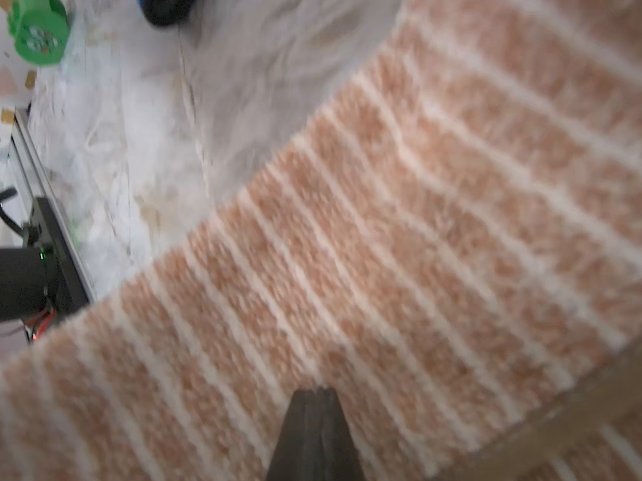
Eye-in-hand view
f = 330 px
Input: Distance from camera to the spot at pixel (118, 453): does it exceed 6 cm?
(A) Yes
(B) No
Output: A
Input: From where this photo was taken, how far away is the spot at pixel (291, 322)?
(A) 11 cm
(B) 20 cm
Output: A
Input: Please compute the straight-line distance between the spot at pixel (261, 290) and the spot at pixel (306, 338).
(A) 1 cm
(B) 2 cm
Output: B
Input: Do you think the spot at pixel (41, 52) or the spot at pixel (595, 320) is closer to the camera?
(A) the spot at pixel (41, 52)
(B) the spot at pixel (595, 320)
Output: B
